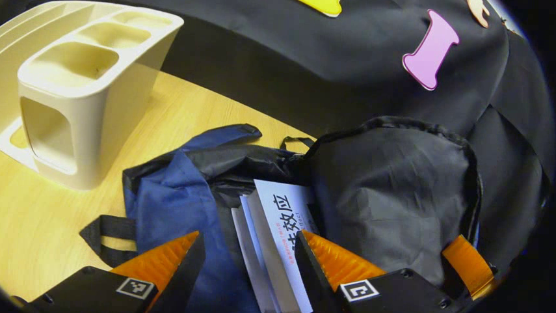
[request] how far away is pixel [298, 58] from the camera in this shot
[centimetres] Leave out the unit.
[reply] 44.0
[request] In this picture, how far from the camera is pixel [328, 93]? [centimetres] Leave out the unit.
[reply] 50.2
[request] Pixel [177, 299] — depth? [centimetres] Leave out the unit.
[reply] 7.1
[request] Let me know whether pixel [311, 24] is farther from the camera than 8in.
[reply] Yes.
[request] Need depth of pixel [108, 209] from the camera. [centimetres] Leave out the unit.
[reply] 16.4
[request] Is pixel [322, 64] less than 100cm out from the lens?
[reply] Yes.
